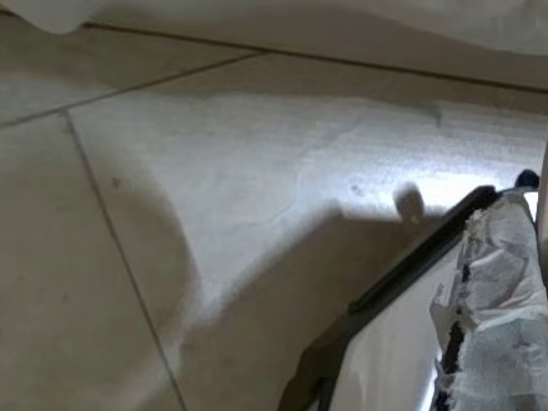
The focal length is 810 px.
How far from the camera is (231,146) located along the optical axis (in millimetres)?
728

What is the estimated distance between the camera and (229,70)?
72.7 cm

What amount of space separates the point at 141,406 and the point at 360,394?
0.902ft

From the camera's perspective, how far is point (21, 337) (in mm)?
707

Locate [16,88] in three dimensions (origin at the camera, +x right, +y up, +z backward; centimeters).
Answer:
(-19.1, 8.9, -70.6)

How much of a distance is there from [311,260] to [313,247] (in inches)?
0.45

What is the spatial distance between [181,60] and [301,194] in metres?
0.146

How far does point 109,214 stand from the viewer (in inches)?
28.18

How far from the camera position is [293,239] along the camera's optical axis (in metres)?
0.734

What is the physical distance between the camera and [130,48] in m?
0.717

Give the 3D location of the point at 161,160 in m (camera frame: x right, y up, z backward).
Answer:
(-0.087, 0.036, -0.720)

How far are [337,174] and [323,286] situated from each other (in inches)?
3.99

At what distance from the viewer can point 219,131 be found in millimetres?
727

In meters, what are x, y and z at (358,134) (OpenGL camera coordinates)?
(0.078, 0.064, -0.742)

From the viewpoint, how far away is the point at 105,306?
0.716 meters

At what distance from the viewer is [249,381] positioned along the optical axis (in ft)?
2.389

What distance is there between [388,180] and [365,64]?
0.345ft
